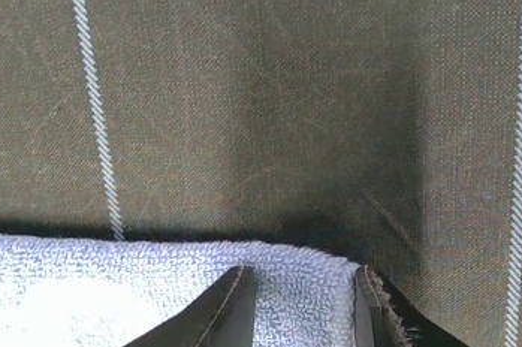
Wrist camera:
left or right to line up w/ the light blue towel located at (36, 307)? -> left
